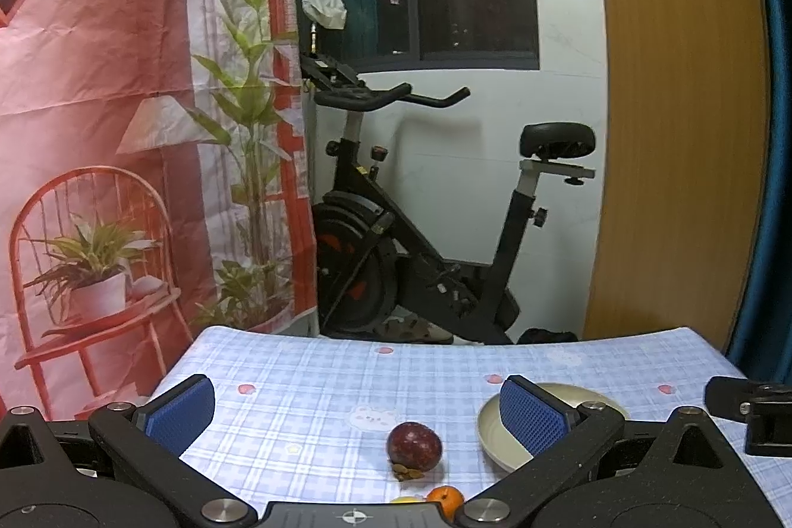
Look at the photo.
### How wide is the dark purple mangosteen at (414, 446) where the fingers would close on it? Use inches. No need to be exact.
2 inches.

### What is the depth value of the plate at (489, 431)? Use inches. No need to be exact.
19 inches.

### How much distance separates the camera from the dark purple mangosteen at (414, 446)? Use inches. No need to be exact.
17 inches.

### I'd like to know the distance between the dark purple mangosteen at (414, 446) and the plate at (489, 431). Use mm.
117 millimeters.

